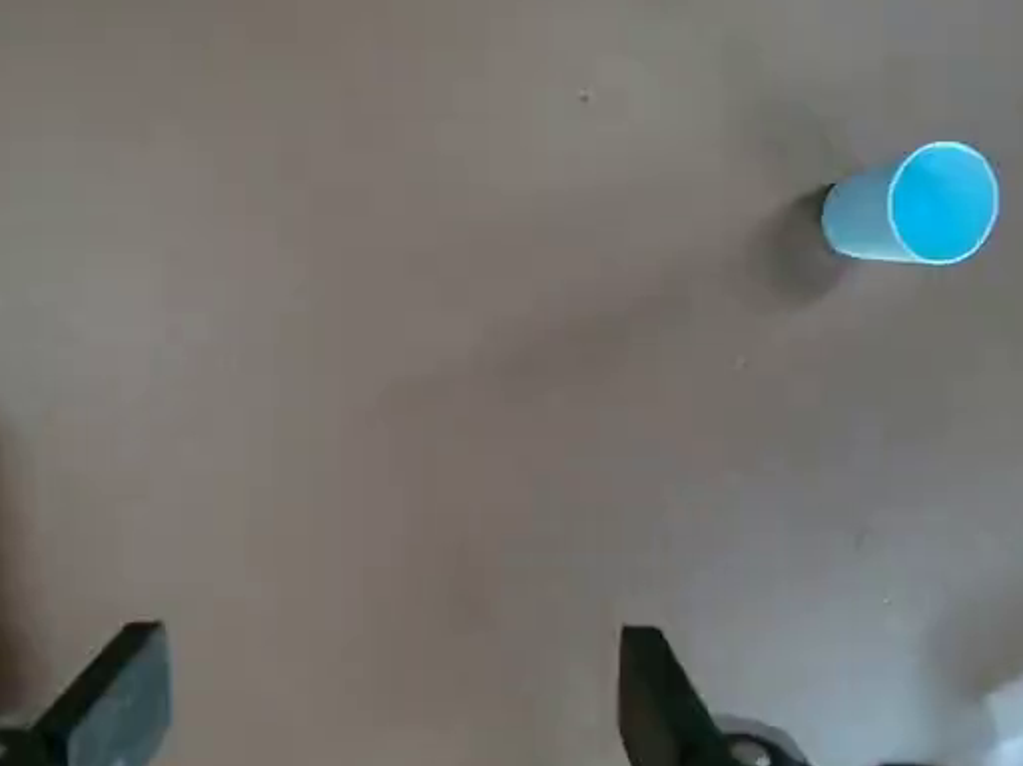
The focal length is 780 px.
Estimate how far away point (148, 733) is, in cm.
13.3
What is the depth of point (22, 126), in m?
0.469
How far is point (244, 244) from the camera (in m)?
0.500
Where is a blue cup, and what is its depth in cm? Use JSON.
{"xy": [926, 210], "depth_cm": 50.6}
